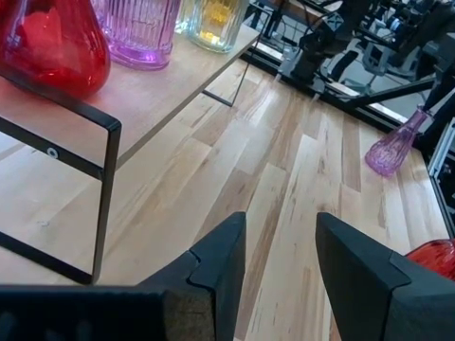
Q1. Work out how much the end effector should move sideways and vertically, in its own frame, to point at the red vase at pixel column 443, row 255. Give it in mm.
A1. 230 to the right and 179 down

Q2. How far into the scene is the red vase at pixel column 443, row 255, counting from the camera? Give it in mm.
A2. 394

